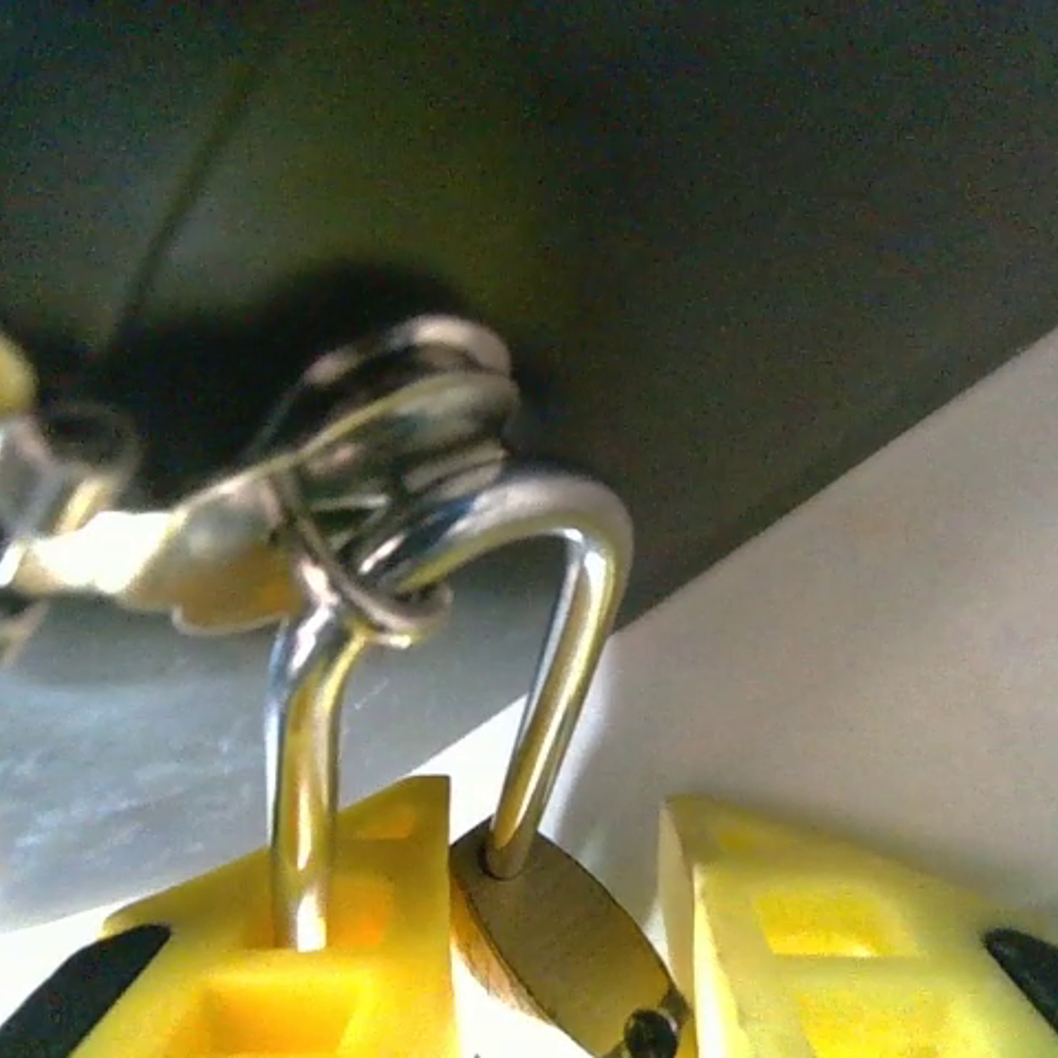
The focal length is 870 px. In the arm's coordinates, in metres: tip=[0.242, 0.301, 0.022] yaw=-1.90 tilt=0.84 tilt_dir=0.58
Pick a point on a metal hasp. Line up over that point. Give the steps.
Metal hasp: pixel (133, 563)
Spot straight below the gripper: (639, 815)
Error right in the image ≈ 0.001 m
Error up in the image ≈ 0.031 m
Image right, in the arm's axes = (cos(yaw), sin(yaw)) = (cos(-1.90), sin(-1.90)) = (-0.323, -0.946)
Image up, in the arm's axes = (-sin(yaw), cos(yaw)) = (0.946, -0.323)
Move = error right × image right + error up × image up = 0.001 × (-0.323, -0.946) + 0.031 × (0.946, -0.323) = (0.029, -0.011) m
New position = tip + move = (0.242, 0.301) + (0.029, -0.011) = (0.271, 0.290) m
Distance to move = √(0.029² + (-0.011)²) = 0.031 m
Lined up before the move (within 0.02 m)? 0.031 ≥ 0.02, so no
